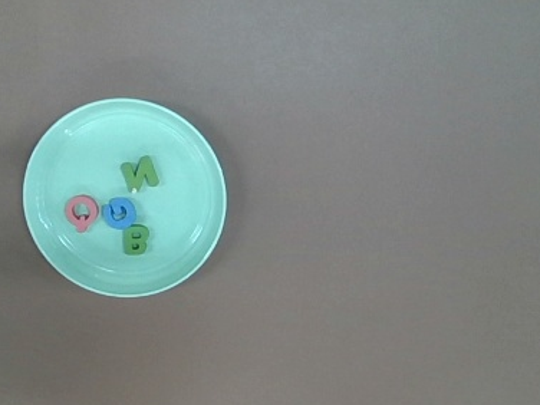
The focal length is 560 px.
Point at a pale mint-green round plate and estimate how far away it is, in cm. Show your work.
Position in the image: (89, 152)
Endpoints: (23, 198), (226, 198)
Span in pixels = 226 - 23 = 203 px
Actual span ~ 19.8 cm
Distance from the camera = focal length * actual span / span in pixels = 560 * 19.8 / 203 = 54.6 cm
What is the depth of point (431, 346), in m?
0.62
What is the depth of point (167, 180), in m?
0.56
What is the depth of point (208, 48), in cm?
53.0
